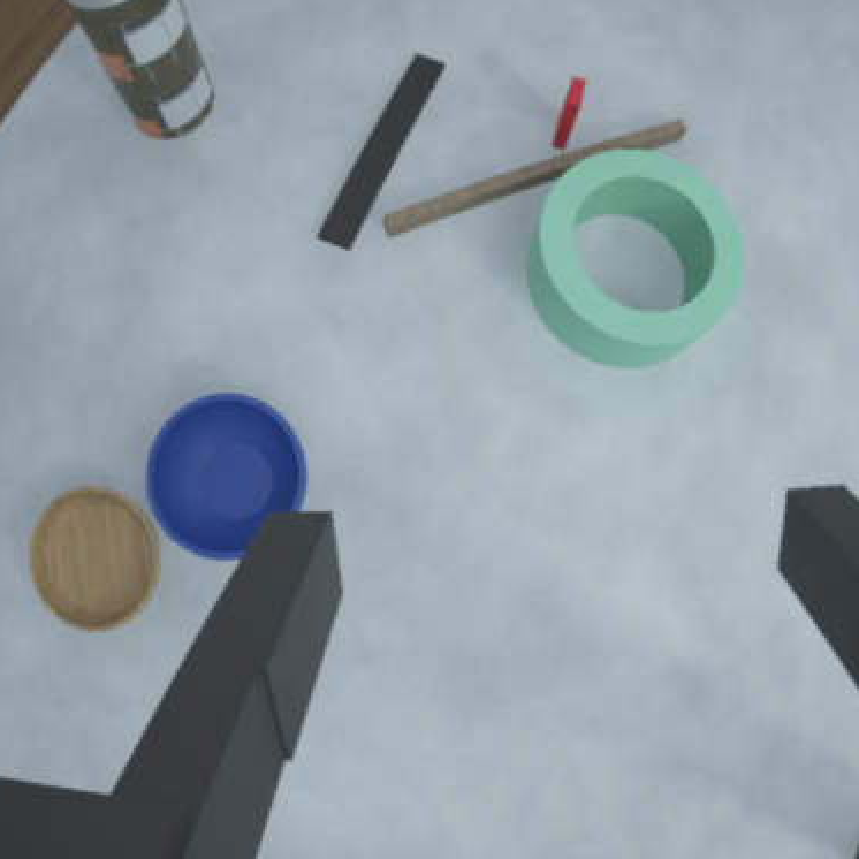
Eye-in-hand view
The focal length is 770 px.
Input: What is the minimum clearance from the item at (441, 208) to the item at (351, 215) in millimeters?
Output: 11
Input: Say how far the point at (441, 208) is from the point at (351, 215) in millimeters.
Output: 50
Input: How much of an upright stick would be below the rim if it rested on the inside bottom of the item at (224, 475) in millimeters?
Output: 27
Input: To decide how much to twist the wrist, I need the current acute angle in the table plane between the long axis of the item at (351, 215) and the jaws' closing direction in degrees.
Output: 66
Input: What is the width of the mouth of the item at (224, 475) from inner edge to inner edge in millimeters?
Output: 74
